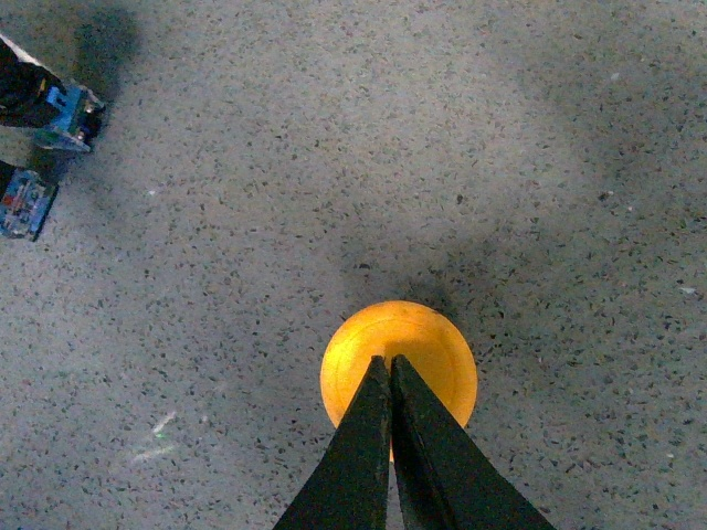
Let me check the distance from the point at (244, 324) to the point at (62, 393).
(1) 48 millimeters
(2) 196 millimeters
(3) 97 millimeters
(3) 97 millimeters
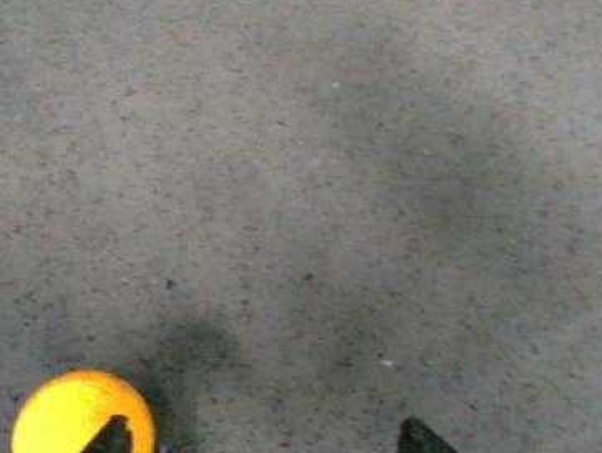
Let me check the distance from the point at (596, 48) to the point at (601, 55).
5 millimeters
